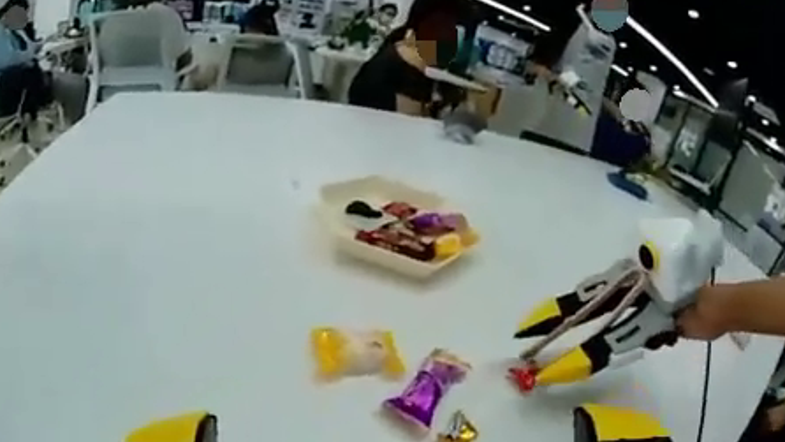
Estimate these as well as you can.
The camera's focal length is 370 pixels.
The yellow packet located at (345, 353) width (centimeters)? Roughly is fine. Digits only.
4
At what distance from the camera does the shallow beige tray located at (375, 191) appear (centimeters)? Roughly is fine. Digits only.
55
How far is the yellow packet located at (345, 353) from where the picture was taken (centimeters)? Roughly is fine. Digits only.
29
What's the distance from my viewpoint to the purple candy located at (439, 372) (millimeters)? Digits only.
288
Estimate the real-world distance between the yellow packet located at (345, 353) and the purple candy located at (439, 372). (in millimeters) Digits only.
77
